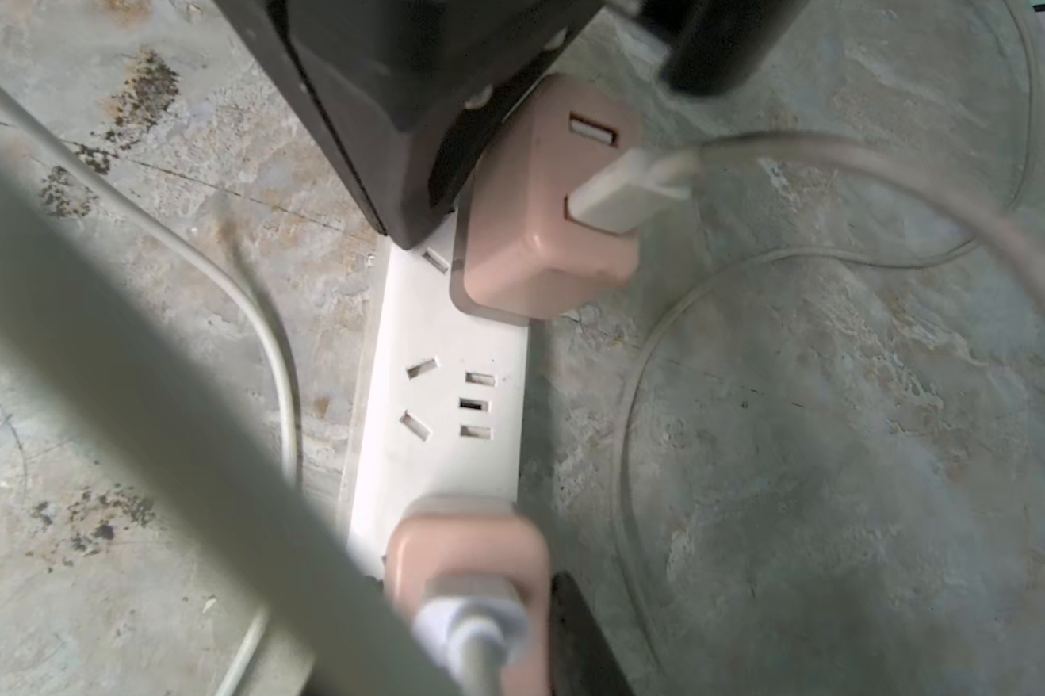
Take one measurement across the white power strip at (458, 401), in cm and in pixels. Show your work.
Actual size ~ 3.9 cm
Edge pixels: (368, 389), (522, 410)
Size in the image = sqrt((522 - 368)**2 + (410 - 389)**2) = 155 px
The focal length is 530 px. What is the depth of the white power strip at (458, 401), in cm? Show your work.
Depth = focal length * actual size / size in the image = 530 * 3.9 / 155 = 13.3 cm
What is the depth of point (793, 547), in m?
0.172
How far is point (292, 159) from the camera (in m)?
0.167
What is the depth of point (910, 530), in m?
0.183
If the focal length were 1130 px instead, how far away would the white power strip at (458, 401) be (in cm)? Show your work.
Depth = focal length * actual size / size in the image = 1130 * 3.9 / 155 = 28.4 cm
